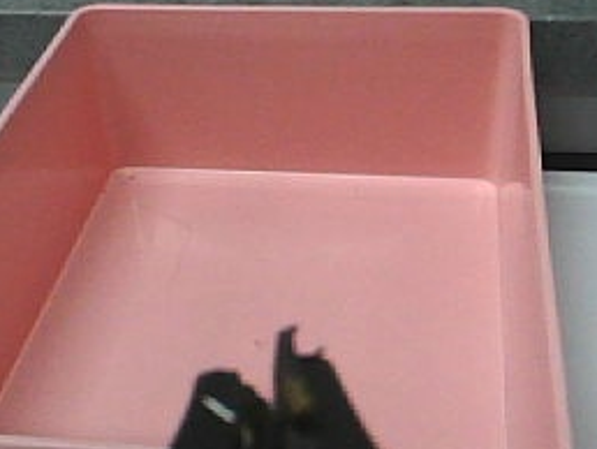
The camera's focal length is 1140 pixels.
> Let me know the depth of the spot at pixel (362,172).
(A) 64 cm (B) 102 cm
(A)
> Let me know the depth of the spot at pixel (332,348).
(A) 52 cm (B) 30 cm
(A)
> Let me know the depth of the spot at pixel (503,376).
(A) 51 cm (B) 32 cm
(A)
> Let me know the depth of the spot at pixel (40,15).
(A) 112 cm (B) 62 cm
(B)
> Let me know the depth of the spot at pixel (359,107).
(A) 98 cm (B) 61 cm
(B)
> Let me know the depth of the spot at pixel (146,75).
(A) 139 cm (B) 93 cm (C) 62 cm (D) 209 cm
(C)
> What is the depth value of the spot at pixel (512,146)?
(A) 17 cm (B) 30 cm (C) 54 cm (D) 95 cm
(C)
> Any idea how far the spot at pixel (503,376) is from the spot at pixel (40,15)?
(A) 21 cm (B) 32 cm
(B)
